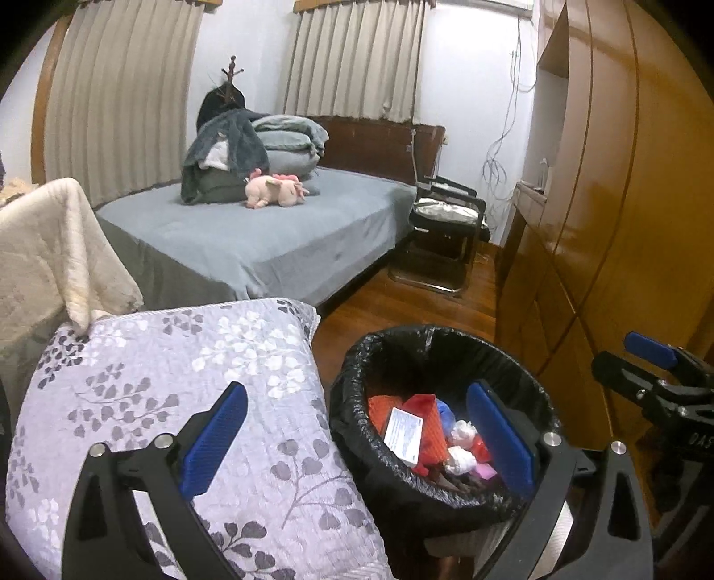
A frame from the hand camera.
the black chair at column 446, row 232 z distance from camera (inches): 57
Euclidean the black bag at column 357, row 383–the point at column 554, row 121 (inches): 95
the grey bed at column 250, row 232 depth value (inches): 35
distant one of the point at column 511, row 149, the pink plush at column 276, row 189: point at column 511, row 149
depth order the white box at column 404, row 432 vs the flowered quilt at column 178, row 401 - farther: white box
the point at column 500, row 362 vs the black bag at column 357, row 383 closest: black bag at column 357, row 383
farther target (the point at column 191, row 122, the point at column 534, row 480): point at column 191, row 122
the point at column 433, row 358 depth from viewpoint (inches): 18
